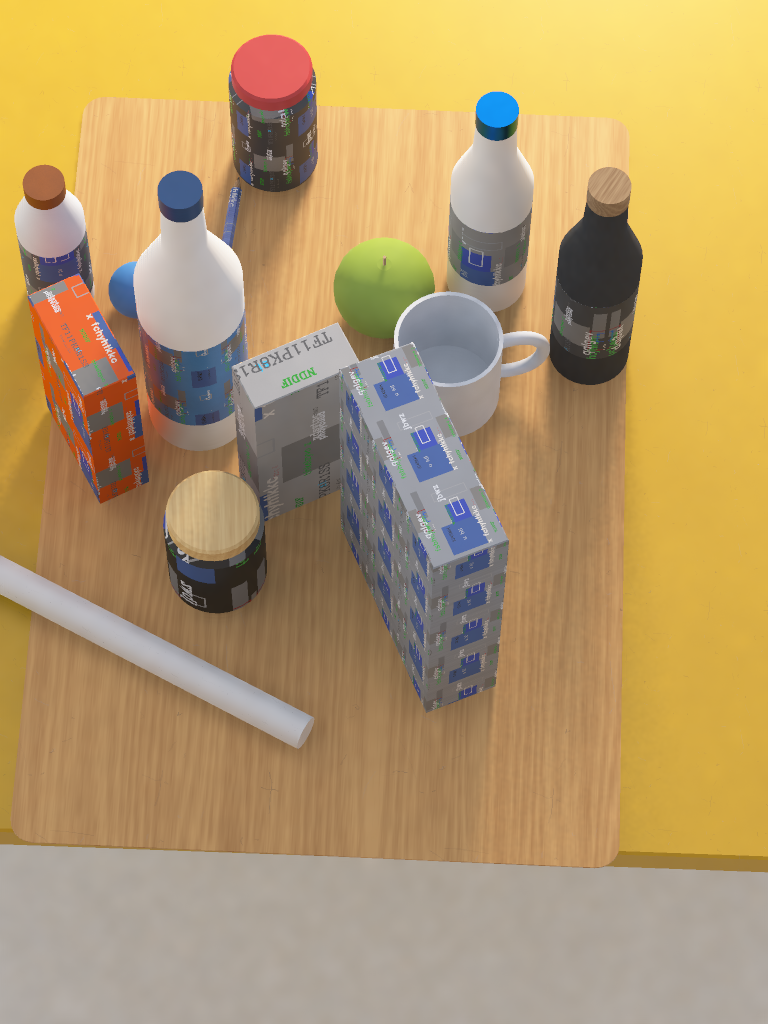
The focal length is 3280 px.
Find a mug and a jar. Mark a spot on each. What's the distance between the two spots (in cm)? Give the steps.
Mug: pixel (465, 353), depth ~ 244.9 cm
Jar: pixel (273, 113), depth ~ 241.7 cm
Gap across the image ~ 22.6 cm
Depth gap = 244.9 - 241.7 = 3.2 cm
Straight-line distance = sqrt(gap across the image**2 + depth gap**2) = sqrt(22.6**2 + 3.2**2) = 22.8 cm
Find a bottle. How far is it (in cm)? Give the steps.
Pixel: (51, 231)
Edge pixels: (18, 239), (85, 228)
Span in pixels = sqrt((85 - 18)**2 + (239 - 228)**2) = 68 px
Physical span ~ 4.9 cm
Distance from the camera = focal length * physical span / span in pixels = 3280 * 4.9 / 68 = 236.4 cm
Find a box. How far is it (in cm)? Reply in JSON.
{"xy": [291, 420], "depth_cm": 227.1}
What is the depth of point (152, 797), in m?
2.29
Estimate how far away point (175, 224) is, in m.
2.18
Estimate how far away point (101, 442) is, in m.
2.32
